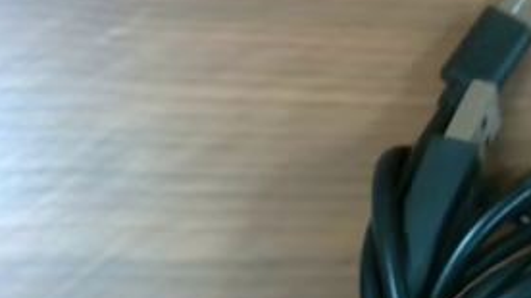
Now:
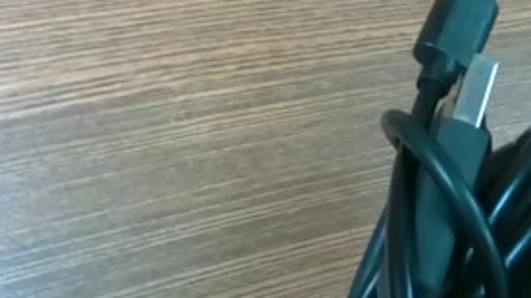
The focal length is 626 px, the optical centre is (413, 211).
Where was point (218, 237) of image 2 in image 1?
out of view
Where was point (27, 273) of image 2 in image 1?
out of view
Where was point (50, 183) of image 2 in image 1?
out of view
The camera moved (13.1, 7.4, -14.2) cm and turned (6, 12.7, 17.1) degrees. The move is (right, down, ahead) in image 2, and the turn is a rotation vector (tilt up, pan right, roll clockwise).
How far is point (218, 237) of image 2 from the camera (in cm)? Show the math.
In image 1: out of view, so can't triangulate
Depth: about 26.6 cm
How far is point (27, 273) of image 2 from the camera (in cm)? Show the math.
In image 1: out of view, so can't triangulate
Depth: about 24.0 cm
